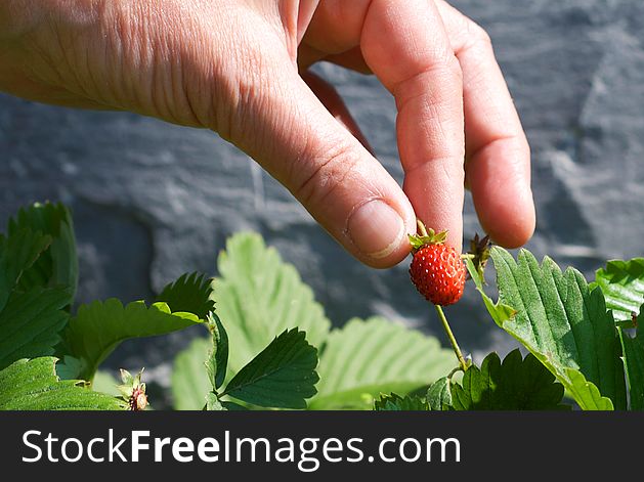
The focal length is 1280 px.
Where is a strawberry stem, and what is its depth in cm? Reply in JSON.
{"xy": [452, 338], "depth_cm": 30.8}
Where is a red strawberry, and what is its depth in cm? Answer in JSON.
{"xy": [436, 268], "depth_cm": 34.8}
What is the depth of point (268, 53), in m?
0.389
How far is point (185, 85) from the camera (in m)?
0.397
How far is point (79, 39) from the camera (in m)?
0.395
